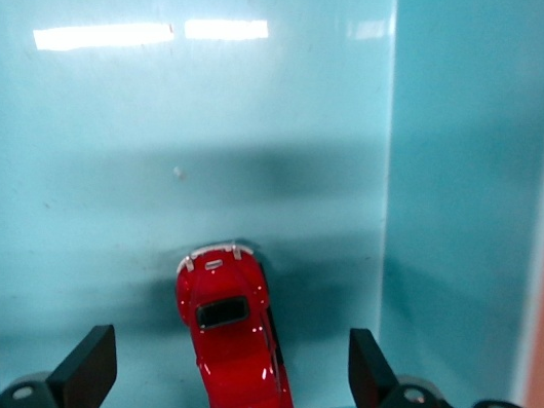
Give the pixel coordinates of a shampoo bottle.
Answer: There isn't a shampoo bottle in this view.
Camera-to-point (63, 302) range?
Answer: Maybe 8.4 inches.
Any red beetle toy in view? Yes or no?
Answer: Yes.
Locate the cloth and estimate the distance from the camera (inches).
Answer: This photo doesn't show any cloth.
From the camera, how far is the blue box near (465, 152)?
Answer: I'd say 6.1 inches.
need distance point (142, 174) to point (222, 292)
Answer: I'd say 2.9 inches.
